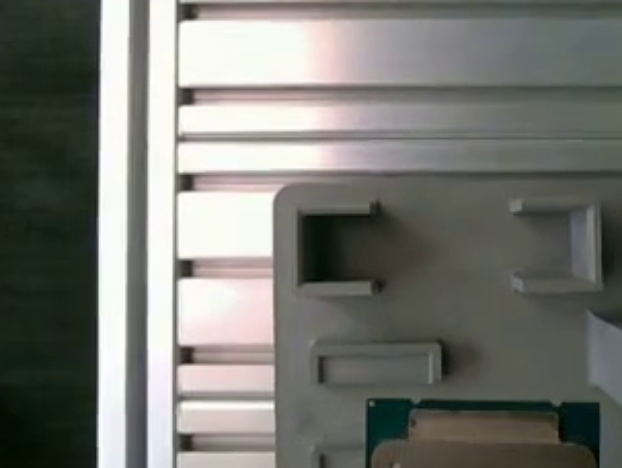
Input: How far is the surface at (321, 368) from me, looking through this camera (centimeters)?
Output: I'd say 36.2 centimeters.
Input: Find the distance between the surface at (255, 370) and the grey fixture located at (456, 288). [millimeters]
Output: About 100 millimeters apart.
